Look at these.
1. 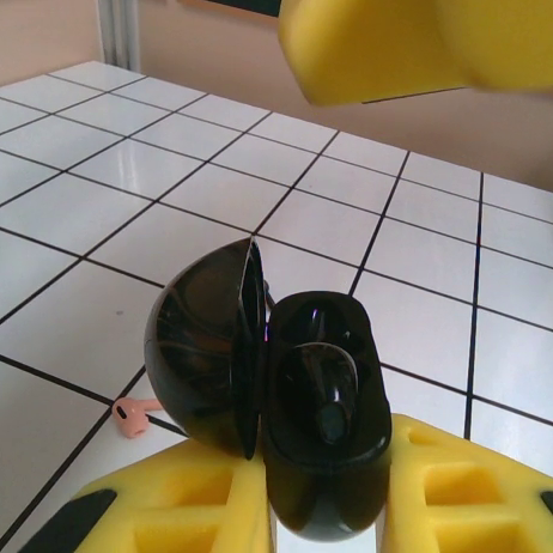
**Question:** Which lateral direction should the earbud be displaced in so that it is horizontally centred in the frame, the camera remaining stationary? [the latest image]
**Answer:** right

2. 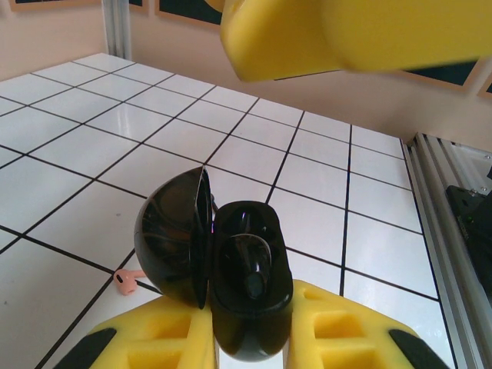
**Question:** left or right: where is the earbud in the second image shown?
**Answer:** left

